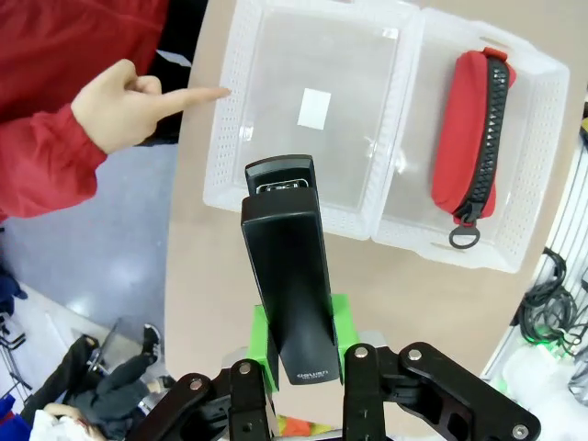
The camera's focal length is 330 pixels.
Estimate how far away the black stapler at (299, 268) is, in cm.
11.5
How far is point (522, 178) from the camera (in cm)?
38.7
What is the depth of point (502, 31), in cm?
29.2
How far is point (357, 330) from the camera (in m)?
0.516
